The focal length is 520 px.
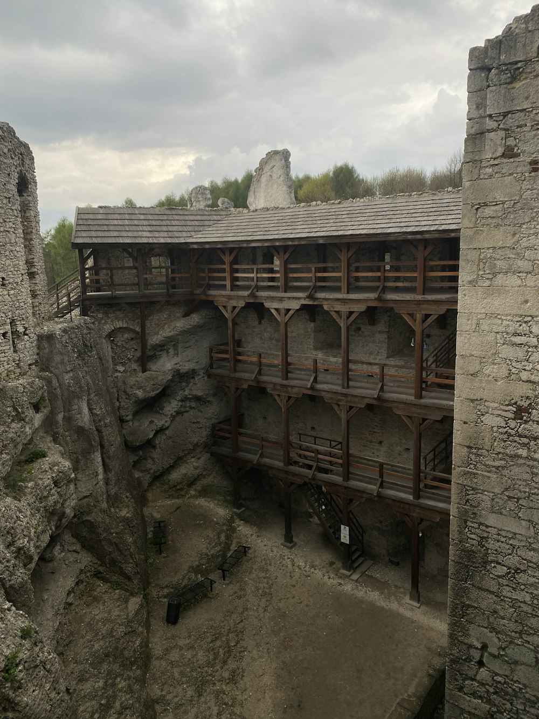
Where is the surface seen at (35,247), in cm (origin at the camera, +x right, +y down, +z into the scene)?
(-498, -239, 1102)

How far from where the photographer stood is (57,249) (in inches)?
1326

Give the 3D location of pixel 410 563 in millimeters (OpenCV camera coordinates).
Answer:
(3762, 5432, 13773)

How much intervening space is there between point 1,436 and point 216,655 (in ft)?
21.2

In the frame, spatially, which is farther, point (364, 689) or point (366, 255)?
point (366, 255)

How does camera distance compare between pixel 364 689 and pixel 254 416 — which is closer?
pixel 364 689

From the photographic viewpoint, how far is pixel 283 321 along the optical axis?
45.9ft

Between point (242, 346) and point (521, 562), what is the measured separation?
11901 mm

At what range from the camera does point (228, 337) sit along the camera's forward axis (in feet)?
53.7

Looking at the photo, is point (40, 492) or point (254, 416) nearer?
point (40, 492)

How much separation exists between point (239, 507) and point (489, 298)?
39.5 ft

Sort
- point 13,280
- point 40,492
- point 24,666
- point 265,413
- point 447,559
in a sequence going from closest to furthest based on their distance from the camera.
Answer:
1. point 24,666
2. point 40,492
3. point 13,280
4. point 447,559
5. point 265,413

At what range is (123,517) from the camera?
11578 mm

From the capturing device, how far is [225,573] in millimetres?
12883

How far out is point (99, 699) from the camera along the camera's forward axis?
8.59 meters

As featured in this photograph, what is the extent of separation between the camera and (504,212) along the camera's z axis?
5375 mm

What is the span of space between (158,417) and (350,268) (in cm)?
701

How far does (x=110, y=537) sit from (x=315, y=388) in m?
6.08

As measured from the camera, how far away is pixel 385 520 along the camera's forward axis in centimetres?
1439

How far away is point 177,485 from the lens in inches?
613

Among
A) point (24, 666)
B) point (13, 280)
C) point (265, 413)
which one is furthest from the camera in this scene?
point (265, 413)

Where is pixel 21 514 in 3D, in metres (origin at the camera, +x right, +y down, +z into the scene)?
(-3.45, 2.15, 7.20)

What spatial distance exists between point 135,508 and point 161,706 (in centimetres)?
419
